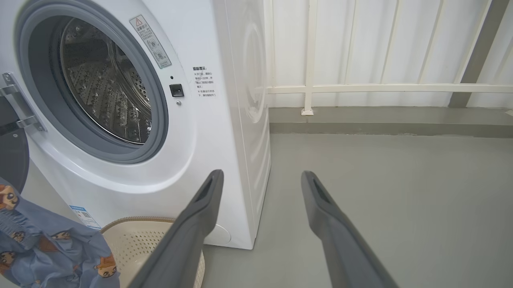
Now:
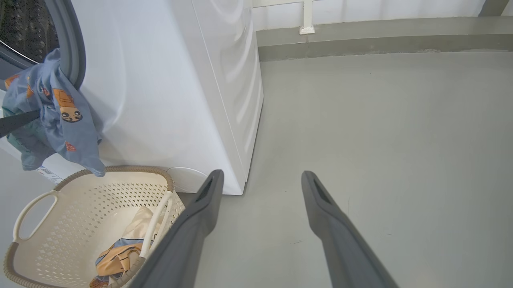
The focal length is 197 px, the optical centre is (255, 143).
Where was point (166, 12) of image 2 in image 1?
[229, 131]
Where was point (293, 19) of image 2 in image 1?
[296, 101]
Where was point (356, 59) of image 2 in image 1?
[347, 137]
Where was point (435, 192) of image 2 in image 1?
[411, 257]
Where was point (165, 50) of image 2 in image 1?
[222, 148]
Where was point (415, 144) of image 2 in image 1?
[396, 214]
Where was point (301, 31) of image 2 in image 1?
[302, 113]
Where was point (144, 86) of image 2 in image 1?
[201, 165]
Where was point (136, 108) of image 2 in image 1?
[189, 177]
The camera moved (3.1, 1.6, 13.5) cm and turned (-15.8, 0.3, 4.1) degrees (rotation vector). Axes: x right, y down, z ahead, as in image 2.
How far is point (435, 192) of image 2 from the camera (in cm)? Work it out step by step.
Same point in image 1: (411, 257)
Lens distortion: too large to triangulate
Depth ~ 37.4 cm
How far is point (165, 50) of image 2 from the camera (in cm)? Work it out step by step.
Same point in image 1: (222, 148)
Lens distortion: small
Without the rotation = (222, 148) rotated by (15.8, -0.3, -4.1) degrees = (218, 95)
Shift in x = 218 - 165 = 53 px
Pixels from centre = 218 - 255 = -37 px
Depth = (focal length * move right - pixels from centre * move ahead) / shift = (197 * 3.1 - (-37) * 13.5) / 53 = (610.7 - (-499.5)) / 53 = 1110.2 / 53 = 20.9 cm
